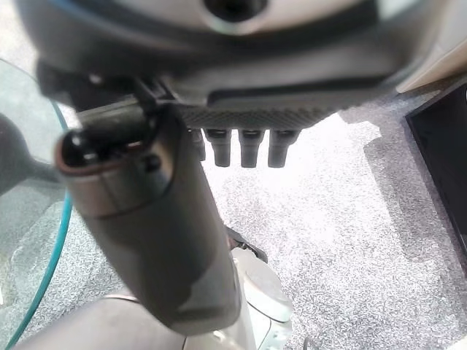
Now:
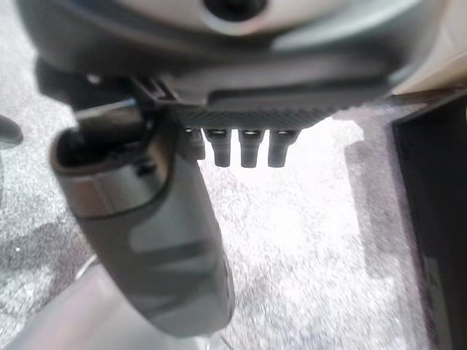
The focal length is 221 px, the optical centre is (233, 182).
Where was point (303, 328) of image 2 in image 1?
[351, 313]
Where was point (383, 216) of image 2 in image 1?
[413, 203]
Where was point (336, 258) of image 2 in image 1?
[372, 247]
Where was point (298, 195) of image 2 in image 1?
[327, 195]
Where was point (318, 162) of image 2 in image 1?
[340, 164]
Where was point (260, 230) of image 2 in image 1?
[296, 230]
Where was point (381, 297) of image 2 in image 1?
[423, 278]
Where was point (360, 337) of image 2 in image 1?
[408, 317]
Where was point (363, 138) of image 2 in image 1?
[380, 135]
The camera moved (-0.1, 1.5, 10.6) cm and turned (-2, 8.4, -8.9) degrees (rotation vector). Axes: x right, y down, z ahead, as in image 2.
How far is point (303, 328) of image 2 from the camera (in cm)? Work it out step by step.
Same point in image 1: (351, 313)
Lens distortion: small
Without the rotation = (351, 313) rotated by (2, -8.4, 8.9) degrees = (291, 309)
Shift in y = 309 − 328 = -19 px
Pixels from centre = 309 − 182 = 127 px
Depth = (focal length × move down − pixels from centre × move ahead) / shift = (221 × 1.5 − 127 × 10.6) / (-19) = (331.5 − 1346.2) / (-19) = -1014.7 / (-19) = 53.4 cm
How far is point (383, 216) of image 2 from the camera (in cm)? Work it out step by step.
Same point in image 1: (413, 203)
Lens distortion: small
Without the rotation = (413, 203) rotated by (2, -8.4, 8.9) degrees = (360, 216)
Shift in x = 360 − 383 = -23 px
Pixels from centre = 360 − 233 = 127 px
Depth = (focal length × move right − pixels from centre × move ahead) / shift = (221 × (-0.1) − 127 × 10.6) / (-23) = (-22.1 − 1346.2) / (-23) = -1368.3 / (-23) = 59.5 cm
